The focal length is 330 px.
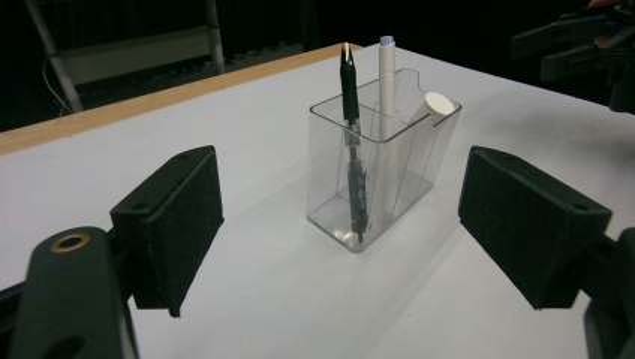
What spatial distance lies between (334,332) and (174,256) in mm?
156

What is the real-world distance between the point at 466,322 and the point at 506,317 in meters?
0.029

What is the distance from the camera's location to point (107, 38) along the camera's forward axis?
1884mm

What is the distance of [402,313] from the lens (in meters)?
0.216

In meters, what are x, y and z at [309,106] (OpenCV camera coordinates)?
(-0.011, -0.102, 0.452)

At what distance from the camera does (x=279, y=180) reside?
321mm

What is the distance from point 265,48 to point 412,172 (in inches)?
110.49

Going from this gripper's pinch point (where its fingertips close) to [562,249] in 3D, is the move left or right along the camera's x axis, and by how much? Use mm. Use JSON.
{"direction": "right", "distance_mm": 42}

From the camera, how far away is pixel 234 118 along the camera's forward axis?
415mm

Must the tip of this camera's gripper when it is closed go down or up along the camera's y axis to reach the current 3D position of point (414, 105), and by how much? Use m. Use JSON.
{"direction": "up", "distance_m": 0.070}

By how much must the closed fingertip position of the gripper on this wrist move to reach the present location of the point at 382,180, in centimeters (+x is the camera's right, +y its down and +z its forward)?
(3.3, -0.2, 10.1)

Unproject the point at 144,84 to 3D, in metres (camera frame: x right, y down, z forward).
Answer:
(-1.135, -0.628, 2.124)

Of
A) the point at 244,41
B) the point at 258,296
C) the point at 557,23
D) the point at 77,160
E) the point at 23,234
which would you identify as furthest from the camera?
the point at 244,41

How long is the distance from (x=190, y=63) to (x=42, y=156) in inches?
87.51

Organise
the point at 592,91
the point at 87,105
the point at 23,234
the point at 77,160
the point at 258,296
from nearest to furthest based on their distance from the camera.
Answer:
1. the point at 258,296
2. the point at 23,234
3. the point at 77,160
4. the point at 592,91
5. the point at 87,105

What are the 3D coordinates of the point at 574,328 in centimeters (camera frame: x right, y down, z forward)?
(16.9, 9.8, 21.2)

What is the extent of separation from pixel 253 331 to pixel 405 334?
0.095 m

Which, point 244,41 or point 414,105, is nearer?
point 414,105

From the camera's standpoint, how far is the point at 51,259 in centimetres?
6.0

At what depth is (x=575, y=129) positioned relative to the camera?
425 mm

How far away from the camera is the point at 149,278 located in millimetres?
72

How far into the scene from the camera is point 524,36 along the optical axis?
0.370 m

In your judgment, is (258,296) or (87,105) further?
(87,105)

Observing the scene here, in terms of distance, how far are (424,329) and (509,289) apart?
0.254 feet

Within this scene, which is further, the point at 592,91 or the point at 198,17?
the point at 198,17

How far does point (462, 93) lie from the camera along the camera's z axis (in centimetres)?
51.2

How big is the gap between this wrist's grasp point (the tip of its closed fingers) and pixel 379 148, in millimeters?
86
